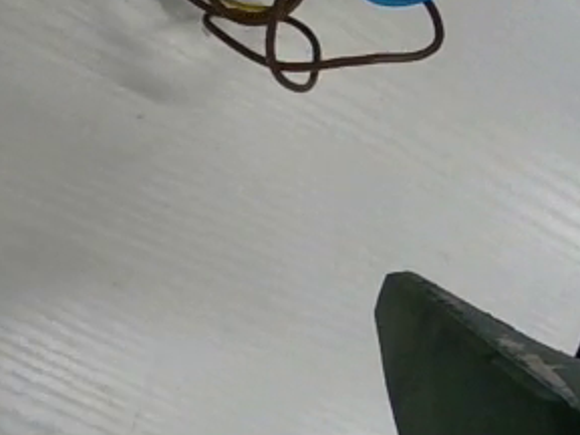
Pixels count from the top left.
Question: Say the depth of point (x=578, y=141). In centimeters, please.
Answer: 27.3 cm.

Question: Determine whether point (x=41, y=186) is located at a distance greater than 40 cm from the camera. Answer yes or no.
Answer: No.

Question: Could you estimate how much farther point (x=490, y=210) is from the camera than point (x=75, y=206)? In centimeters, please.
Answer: 5.8 cm.

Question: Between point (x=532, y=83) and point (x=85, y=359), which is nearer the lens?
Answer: Point (x=85, y=359).

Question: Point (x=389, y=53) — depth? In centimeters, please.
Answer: 23.8 cm.

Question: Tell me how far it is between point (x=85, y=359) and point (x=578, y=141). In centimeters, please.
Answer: 15.8 cm.

